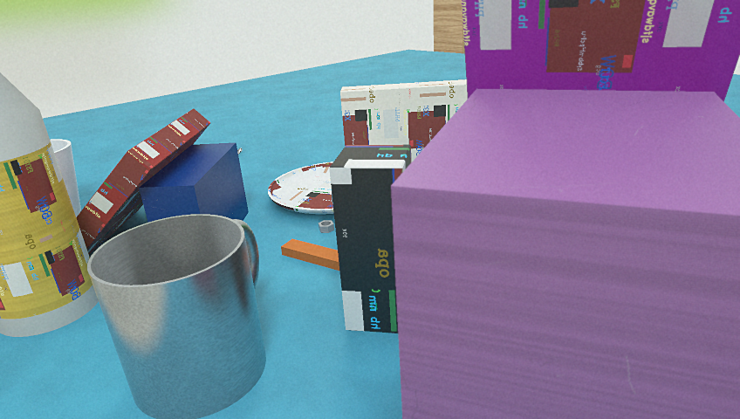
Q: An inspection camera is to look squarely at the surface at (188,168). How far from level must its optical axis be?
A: 90°.
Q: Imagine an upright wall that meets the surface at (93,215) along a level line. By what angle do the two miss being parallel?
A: 0°.
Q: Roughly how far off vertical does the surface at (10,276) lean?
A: 0°.
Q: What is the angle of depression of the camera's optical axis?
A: 25°.
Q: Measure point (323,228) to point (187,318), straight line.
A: 22.1 centimeters.
